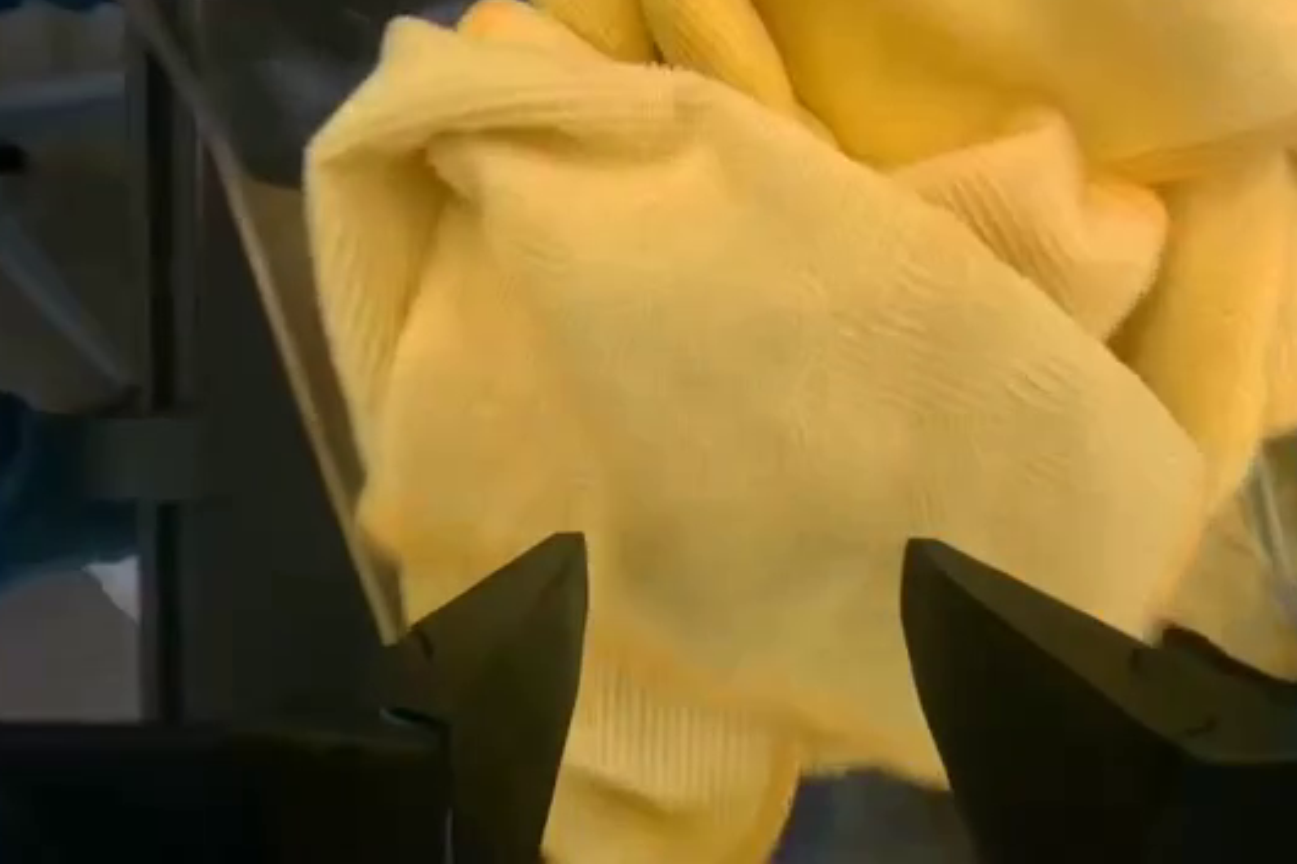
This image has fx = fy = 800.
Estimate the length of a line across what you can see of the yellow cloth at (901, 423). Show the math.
True span ~ 16.6 cm
Endpoints: (356, 423), (1290, 423)
Span in the image = 1290 - 356 = 934 px
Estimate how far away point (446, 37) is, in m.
0.115
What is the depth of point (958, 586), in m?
0.090
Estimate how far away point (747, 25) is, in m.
0.131
